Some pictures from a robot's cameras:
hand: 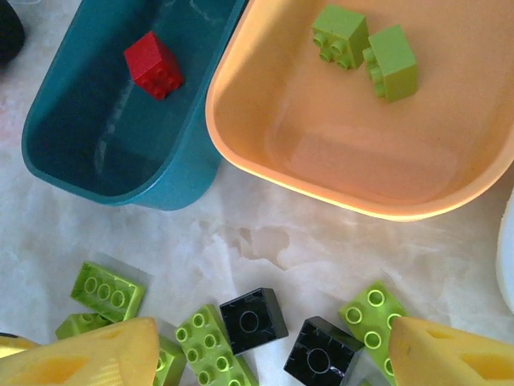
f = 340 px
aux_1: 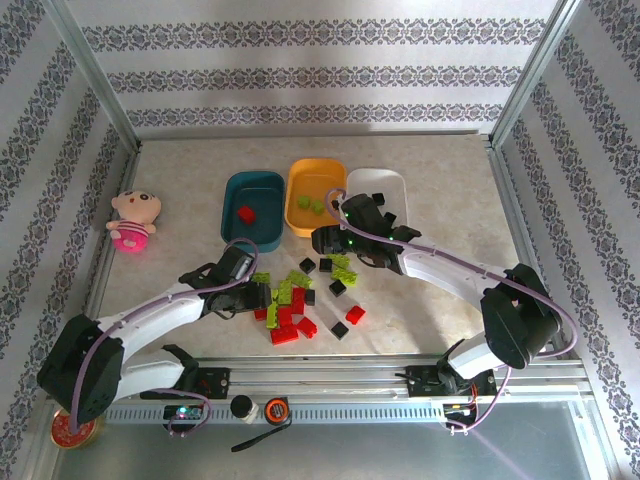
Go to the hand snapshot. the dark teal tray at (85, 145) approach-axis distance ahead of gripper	0.233 meters
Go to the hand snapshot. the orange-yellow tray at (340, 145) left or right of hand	right
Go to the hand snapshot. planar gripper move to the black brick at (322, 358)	right 0.027 meters / down 0.079 meters
